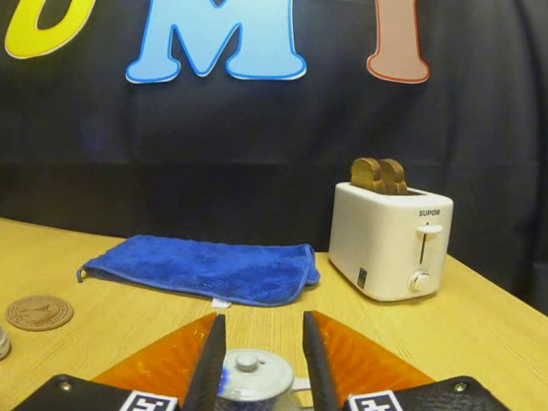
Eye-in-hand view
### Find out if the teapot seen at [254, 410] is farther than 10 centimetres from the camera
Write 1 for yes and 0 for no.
1

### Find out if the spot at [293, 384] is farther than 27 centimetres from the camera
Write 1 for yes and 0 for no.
0

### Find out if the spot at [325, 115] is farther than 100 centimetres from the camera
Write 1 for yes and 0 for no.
0

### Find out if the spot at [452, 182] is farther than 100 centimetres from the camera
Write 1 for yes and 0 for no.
0

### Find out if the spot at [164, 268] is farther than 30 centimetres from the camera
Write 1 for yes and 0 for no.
1

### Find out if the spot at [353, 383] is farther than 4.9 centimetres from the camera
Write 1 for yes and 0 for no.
1

